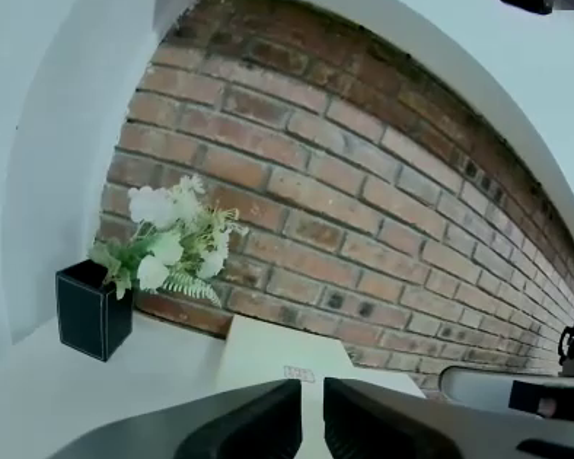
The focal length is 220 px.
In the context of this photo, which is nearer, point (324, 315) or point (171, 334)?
point (171, 334)

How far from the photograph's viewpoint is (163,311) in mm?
411

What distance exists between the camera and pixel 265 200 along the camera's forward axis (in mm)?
417

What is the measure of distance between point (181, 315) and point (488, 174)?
2.751ft

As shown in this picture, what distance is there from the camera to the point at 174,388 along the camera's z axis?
0.26 meters

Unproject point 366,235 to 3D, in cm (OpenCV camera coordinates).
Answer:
(16.5, 0.9, 44.2)

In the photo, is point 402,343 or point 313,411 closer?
point 313,411

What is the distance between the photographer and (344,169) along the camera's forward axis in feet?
1.40

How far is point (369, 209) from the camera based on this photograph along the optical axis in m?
0.44

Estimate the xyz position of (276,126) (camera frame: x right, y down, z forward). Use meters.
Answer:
(-0.023, -0.195, 0.410)

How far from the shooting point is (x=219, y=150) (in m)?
0.40

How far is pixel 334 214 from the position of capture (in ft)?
1.41

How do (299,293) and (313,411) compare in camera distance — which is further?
(299,293)

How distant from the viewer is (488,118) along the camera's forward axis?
1.273 ft

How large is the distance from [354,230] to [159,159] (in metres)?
0.40

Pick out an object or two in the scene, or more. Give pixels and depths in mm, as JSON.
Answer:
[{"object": "brick wall", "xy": [357, 209], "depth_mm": 436}]

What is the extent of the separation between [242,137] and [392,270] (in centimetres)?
41.4

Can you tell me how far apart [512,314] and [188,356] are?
102.7cm
